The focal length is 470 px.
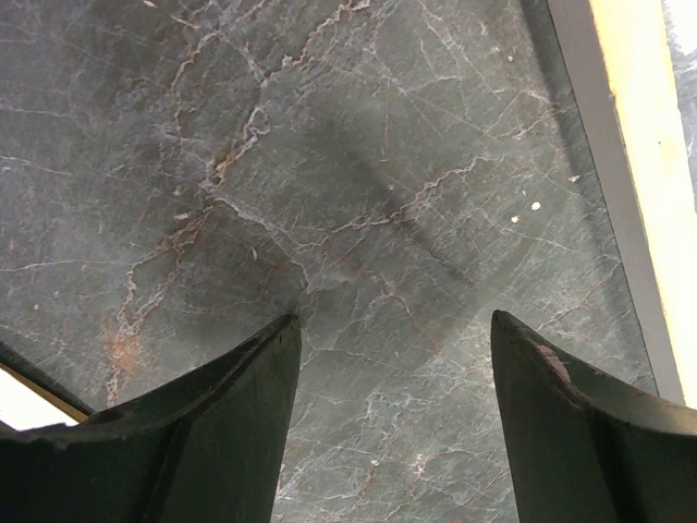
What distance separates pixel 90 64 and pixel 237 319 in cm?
7.8

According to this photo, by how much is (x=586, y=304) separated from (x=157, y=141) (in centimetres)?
14.4

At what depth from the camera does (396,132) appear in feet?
0.411

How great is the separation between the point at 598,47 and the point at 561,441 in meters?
0.090

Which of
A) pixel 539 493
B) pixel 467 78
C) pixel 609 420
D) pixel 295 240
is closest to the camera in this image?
pixel 609 420

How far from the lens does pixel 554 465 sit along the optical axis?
0.275 feet

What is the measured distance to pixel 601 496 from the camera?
0.064 m

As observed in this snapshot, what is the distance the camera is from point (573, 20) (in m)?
0.110

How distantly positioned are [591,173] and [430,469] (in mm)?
137

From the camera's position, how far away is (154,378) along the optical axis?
161 mm

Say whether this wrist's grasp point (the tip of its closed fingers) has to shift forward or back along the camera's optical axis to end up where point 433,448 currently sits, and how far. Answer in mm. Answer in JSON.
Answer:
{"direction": "forward", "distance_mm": 43}

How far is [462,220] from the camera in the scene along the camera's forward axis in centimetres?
14.0

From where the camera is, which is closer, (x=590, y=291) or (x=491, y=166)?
(x=491, y=166)

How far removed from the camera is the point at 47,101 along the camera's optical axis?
4.61 inches

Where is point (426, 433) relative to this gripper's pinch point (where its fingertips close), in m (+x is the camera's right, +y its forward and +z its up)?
(0.017, 0.038, -0.050)

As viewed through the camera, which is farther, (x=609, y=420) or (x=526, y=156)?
(x=526, y=156)

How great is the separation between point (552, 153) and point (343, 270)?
2.79 inches

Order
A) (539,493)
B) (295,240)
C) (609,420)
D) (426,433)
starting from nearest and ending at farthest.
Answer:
(609,420) < (539,493) < (295,240) < (426,433)

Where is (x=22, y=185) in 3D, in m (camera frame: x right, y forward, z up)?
(-0.081, 0.127, 0.019)

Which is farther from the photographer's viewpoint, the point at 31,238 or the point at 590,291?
the point at 590,291

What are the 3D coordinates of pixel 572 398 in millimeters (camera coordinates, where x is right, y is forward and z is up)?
(39, 77, -24)

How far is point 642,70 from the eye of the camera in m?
0.103

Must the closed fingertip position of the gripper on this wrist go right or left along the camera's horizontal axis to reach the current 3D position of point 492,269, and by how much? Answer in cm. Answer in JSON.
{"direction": "right", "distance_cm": 3.3}

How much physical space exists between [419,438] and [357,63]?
14.2 cm

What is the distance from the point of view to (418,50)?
4.54 inches

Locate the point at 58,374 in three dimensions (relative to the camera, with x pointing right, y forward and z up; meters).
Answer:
(-0.090, 0.157, -0.035)

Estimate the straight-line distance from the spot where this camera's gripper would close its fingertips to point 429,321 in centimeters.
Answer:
1.6
